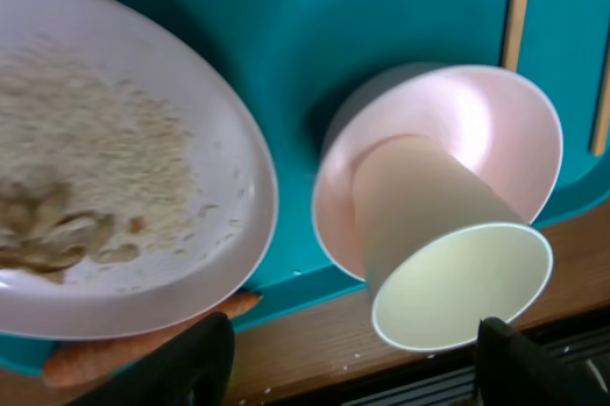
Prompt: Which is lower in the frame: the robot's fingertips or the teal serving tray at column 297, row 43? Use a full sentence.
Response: The robot's fingertips are lower in the frame.

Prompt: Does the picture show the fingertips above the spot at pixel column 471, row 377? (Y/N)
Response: Y.

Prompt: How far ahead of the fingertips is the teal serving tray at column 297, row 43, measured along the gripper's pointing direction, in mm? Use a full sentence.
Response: Moving straight along its axis, the tool tip reaches the level of the teal serving tray at column 297, row 43 after 108 millimeters.

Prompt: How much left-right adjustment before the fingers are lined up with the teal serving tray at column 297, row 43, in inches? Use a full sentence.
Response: The left-right offset of the teal serving tray at column 297, row 43 with respect to the end effector is 1.0 inches left.

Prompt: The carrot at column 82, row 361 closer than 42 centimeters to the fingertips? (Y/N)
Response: Y.

